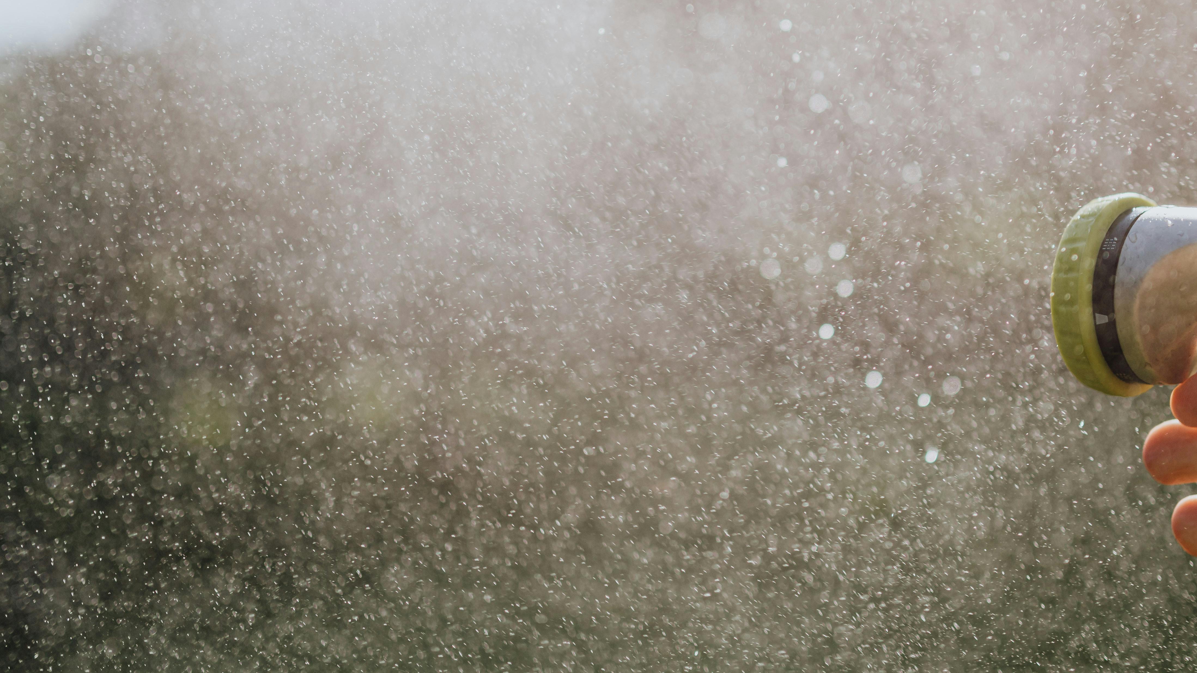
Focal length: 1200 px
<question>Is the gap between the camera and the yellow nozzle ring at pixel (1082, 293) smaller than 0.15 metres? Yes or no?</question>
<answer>No.</answer>
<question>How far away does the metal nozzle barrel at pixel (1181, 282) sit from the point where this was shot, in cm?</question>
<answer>32.9</answer>
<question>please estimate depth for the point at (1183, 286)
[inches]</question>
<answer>12.9</answer>
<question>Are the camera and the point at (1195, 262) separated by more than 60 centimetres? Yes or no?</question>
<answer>No.</answer>
